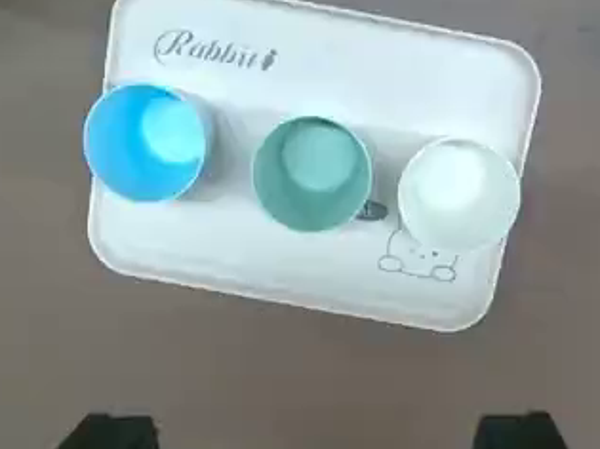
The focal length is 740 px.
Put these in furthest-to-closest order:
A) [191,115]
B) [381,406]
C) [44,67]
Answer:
[381,406]
[44,67]
[191,115]

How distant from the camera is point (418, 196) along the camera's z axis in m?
0.54

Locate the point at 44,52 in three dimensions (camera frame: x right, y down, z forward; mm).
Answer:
(-182, -125, 544)

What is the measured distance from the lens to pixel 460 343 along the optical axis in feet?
1.87

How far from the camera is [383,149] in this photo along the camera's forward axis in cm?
53.7

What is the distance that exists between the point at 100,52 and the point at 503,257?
0.33 meters

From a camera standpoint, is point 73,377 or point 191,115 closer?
point 191,115

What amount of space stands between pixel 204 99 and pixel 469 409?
1.038 ft

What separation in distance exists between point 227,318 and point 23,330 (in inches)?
6.32

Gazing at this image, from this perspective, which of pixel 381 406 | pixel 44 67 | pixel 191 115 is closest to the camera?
pixel 191 115

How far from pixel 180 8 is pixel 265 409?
1.033 ft

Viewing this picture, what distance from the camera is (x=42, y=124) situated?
0.56 meters

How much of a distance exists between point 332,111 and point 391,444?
27.2cm

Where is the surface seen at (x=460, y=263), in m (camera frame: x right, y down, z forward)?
(0.122, 0.030, 0.553)

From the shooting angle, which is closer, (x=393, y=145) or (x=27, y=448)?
(x=393, y=145)

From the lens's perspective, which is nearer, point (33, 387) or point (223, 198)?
point (223, 198)

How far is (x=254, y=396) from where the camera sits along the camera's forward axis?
0.60 meters

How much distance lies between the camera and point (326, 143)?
526mm

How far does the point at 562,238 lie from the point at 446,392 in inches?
6.00

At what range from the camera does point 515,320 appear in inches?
22.06

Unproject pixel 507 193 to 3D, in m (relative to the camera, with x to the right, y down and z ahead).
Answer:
(0.153, -0.023, 0.532)

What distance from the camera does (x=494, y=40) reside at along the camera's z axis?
0.50 meters

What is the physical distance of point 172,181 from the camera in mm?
491
